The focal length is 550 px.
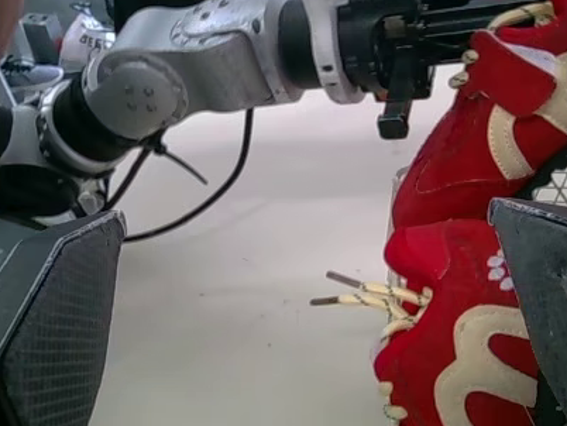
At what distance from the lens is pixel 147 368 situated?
37.6 cm

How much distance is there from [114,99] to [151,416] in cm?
20.1

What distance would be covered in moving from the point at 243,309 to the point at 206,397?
0.070 m

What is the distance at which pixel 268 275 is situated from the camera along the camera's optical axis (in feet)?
1.397

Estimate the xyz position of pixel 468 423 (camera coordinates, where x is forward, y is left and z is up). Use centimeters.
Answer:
(20.6, -6.9, -7.9)

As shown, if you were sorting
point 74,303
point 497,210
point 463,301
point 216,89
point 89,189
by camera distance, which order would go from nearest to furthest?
point 74,303, point 497,210, point 463,301, point 216,89, point 89,189

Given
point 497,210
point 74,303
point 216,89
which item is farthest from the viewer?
point 216,89

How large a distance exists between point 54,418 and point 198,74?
24.4 cm

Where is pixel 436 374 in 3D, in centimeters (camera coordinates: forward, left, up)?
(21.3, -5.9, -6.2)

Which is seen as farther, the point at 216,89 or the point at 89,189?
the point at 89,189

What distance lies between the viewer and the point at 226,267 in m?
0.431

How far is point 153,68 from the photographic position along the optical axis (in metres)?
0.296

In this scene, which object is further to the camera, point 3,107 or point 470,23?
point 3,107

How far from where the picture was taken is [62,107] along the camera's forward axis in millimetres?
341

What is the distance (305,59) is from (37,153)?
0.202m

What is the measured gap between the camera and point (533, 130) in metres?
0.214

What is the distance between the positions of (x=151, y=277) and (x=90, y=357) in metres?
0.350

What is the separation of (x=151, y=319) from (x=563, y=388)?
350 mm

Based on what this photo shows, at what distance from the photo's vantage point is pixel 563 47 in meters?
0.198

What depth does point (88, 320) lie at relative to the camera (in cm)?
8.3

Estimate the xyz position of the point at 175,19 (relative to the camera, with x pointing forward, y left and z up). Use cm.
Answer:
(30.4, 6.1, 10.9)

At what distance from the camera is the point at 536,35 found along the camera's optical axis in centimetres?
20.3

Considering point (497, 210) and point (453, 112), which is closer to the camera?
point (497, 210)
